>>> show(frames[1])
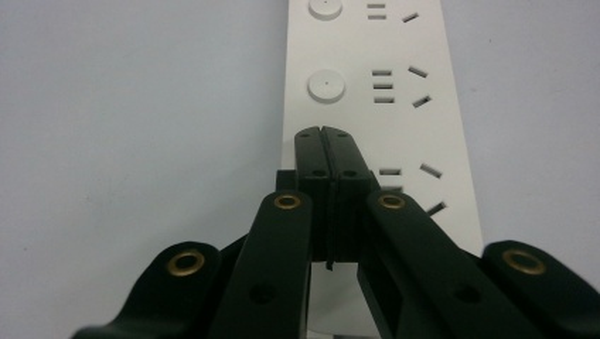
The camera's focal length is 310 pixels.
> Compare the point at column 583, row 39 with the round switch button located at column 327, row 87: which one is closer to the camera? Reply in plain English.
Looking at the point at column 583, row 39 and the round switch button located at column 327, row 87, what sits nearer the lens is the round switch button located at column 327, row 87.
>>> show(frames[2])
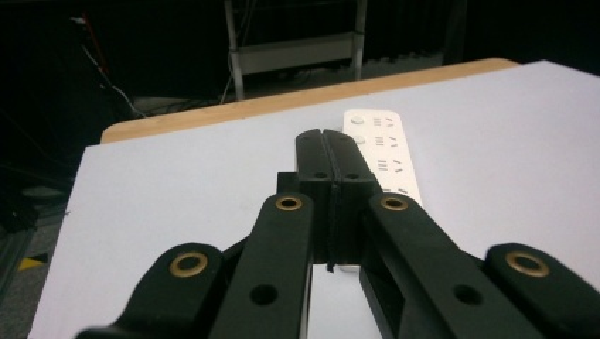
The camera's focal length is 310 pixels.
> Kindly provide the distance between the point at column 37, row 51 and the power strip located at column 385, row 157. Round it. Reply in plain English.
The 3D distance between the point at column 37, row 51 and the power strip located at column 385, row 157 comes to 1.38 m.
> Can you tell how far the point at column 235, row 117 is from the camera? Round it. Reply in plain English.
The range from the camera to the point at column 235, row 117 is 0.48 m.
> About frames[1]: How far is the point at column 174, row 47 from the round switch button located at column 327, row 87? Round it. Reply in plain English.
The round switch button located at column 327, row 87 lies at a distance from the point at column 174, row 47 of about 0.10 m.
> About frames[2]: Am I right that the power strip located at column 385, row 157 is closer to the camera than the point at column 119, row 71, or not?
yep
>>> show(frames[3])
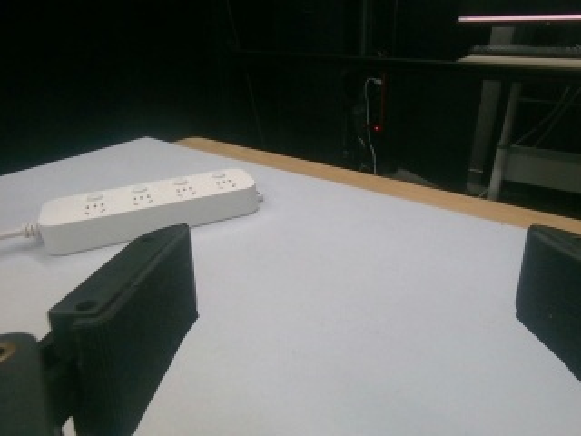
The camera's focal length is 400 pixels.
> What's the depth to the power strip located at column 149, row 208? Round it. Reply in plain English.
The camera is separated from the power strip located at column 149, row 208 by 0.38 m.
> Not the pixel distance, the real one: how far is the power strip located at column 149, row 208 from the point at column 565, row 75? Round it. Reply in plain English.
The straight-line distance between the power strip located at column 149, row 208 and the point at column 565, row 75 is 1.03 m.
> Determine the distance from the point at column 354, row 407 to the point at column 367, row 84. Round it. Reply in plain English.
Between the point at column 354, row 407 and the point at column 367, row 84, the distance is 2.04 m.
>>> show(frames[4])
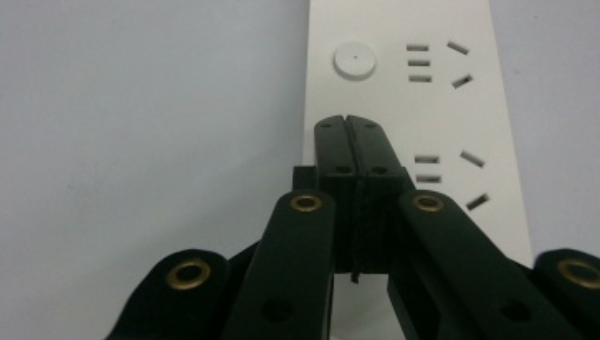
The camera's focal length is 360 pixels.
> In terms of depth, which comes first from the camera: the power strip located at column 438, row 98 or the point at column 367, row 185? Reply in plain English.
The nearer to the camera, of the power strip located at column 438, row 98 and the point at column 367, row 185, is the point at column 367, row 185.
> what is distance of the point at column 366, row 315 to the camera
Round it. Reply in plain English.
The distance from the camera to the point at column 366, row 315 is 0.09 m.
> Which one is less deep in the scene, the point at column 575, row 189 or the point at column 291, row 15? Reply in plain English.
Measured from the camera, the closer of the point at column 575, row 189 and the point at column 291, row 15 is the point at column 575, row 189.
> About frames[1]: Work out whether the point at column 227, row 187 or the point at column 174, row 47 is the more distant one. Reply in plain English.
For the point at column 227, row 187 versus the point at column 174, row 47, the deeper object is the point at column 174, row 47.
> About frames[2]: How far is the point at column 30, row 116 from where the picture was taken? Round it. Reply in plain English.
Relative to the camera, the point at column 30, row 116 sits at a depth of 1.15 m.
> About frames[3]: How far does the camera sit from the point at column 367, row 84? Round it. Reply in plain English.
The camera sees the point at column 367, row 84 at a depth of 2.05 m.
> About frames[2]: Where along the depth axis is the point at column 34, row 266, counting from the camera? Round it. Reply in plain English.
The point at column 34, row 266 lies at roughly 1.07 m from the camera.
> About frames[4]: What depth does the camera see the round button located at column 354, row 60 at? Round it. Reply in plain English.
The camera is separated from the round button located at column 354, row 60 by 0.13 m.
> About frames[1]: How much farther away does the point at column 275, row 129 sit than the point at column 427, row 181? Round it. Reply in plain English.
The point at column 275, row 129 is more remote from the camera than the point at column 427, row 181 by 0.04 m.
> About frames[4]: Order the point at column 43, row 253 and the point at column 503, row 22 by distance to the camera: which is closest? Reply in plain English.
Comparing the point at column 43, row 253 with the point at column 503, row 22, the nearer to the camera is the point at column 43, row 253.
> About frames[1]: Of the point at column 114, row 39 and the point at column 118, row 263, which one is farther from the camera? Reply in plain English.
Out of the point at column 118, row 263 and the point at column 114, row 39, the one further from the camera is the point at column 114, row 39.
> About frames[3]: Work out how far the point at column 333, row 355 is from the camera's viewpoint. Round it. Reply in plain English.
From the lens, the point at column 333, row 355 is about 0.25 m away.
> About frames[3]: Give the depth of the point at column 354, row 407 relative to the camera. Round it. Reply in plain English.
The point at column 354, row 407 sits 0.21 m from the camera.
